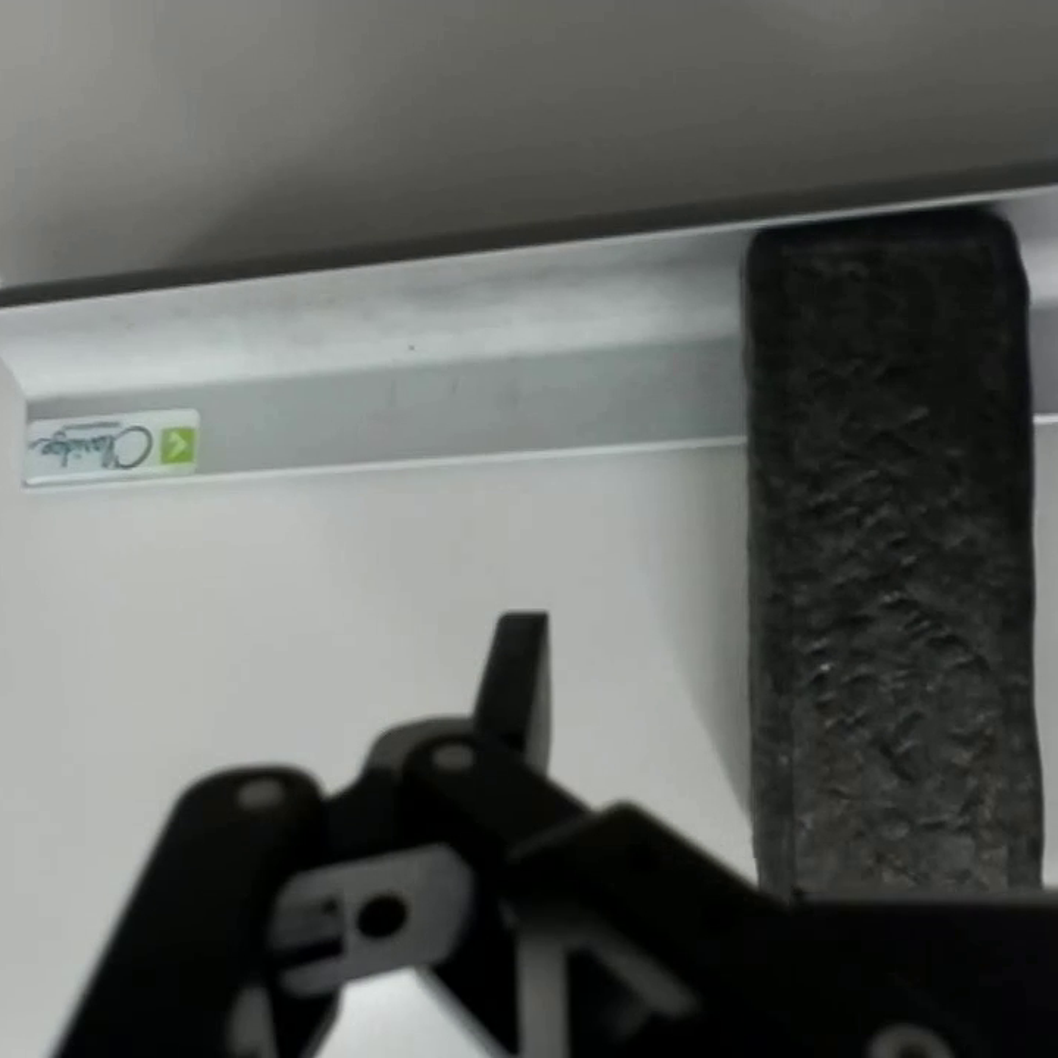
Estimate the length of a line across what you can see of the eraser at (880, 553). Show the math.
Real size ≈ 4.9 cm
Edge pixels: (749, 557), (1034, 550)
Apparent size = √((1034 − 749)² + (557 − 550)²) = 285 px
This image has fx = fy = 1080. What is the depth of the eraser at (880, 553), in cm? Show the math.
Depth = focal length × real size / apparent size = 1080 × 4.9 / 285 = 18.6 cm
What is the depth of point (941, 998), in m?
0.080
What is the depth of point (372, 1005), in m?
0.262
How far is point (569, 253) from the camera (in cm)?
20.7
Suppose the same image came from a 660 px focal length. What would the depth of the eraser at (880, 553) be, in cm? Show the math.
Depth = focal length × real size / apparent size = 660 × 4.9 / 285 = 11.3 cm
